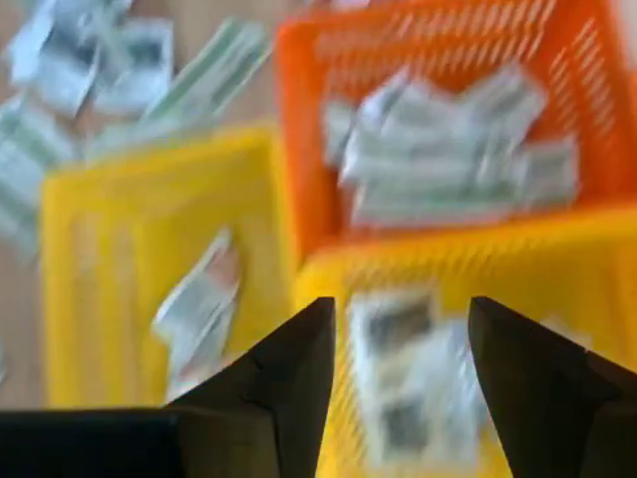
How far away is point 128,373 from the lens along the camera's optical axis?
0.758 feet

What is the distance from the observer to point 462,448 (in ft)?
0.625

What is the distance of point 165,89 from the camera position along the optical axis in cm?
26.9

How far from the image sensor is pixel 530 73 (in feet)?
0.728

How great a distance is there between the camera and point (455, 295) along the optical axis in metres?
0.215

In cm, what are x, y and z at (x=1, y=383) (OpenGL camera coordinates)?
(-17.5, -8.1, -26.1)

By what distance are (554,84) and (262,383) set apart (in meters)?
0.223

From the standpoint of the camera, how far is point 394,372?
206mm

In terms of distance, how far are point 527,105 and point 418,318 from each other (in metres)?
0.122

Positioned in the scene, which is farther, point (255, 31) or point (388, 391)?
point (255, 31)

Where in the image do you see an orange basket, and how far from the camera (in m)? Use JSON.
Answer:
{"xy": [451, 80], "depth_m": 0.232}

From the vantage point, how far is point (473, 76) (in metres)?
0.229

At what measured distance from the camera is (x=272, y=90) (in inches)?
10.17

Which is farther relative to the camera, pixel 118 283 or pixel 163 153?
pixel 118 283

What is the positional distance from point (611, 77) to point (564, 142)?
1.46 inches

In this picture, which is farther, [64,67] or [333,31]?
[64,67]

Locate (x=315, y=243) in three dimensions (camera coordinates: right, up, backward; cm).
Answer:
(-0.1, -0.2, -19.4)

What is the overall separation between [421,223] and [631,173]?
9.3cm

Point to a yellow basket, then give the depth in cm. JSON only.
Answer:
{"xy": [546, 276], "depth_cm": 20.8}
